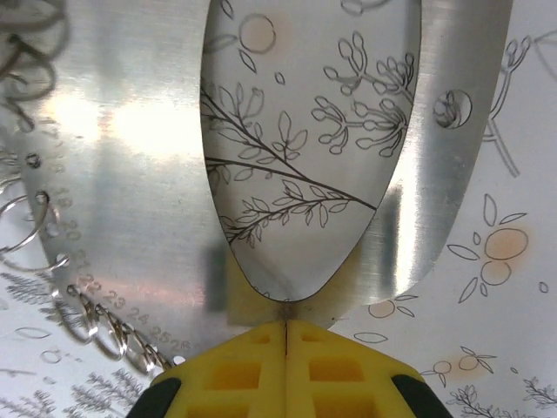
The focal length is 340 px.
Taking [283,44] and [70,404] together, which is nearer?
[283,44]

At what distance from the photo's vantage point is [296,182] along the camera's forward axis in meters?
0.097

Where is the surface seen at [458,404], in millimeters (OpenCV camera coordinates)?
(66, 73, 125)

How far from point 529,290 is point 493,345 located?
0.076 ft

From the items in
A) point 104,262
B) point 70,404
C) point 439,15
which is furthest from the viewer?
point 70,404

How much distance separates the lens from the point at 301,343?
0.076m

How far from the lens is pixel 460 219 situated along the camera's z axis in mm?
100

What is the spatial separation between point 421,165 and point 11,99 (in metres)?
0.113

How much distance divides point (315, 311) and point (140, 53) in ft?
0.299

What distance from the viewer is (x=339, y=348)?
0.240 ft

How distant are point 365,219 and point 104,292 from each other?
0.087 meters

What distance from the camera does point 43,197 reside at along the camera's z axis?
0.328 feet

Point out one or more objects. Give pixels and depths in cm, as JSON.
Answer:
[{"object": "thin grey metal plate", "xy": [130, 131], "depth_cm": 9.3}]

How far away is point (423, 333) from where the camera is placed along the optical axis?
0.114m

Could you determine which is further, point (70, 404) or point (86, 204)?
point (70, 404)

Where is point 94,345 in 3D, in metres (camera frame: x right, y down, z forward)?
(-0.066, 0.048, 0.119)

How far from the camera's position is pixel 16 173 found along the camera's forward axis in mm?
98

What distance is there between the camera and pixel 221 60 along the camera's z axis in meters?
0.086
